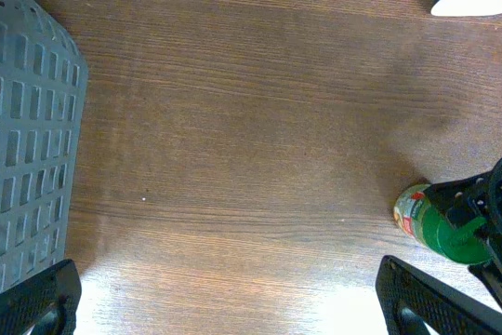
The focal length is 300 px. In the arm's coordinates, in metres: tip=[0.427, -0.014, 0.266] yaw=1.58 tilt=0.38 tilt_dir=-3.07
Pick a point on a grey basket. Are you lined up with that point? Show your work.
Grey basket: at (9, 65)
Where the gripper would land: (235, 178)
Error right in the picture: about -0.161 m
Error up in the picture: about 0.096 m
Picture right, in the arm's axes = (cos(yaw), sin(yaw)) = (cos(1.58), sin(1.58)) = (-0.009, 1.000)
Picture up, in the arm's axes = (-sin(yaw), cos(yaw)) = (-1.000, -0.009)
Move = error right * picture right + error up * picture up = -0.161 * (-0.009, 1.000) + 0.096 * (-1.000, -0.009) = (-0.095, -0.162) m
New position = tip + move = (0.427, -0.014) + (-0.095, -0.162) = (0.332, -0.176) m
Distance to move = sqrt((-0.095)^2 + (-0.162)^2) = 0.188 m
Lined up (within 0.02 m)? 0.188 >= 0.02, so no
